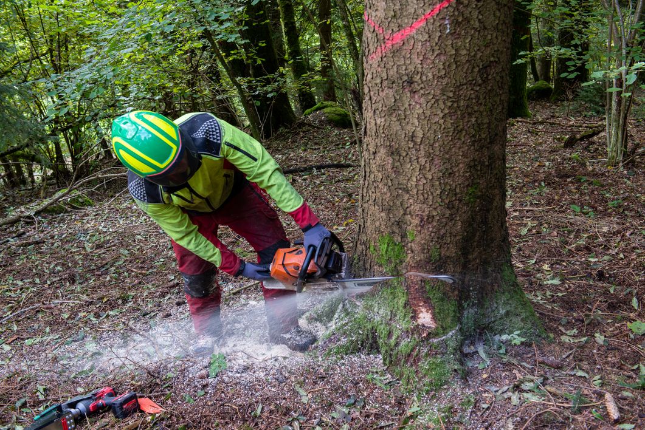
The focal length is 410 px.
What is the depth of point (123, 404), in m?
2.346
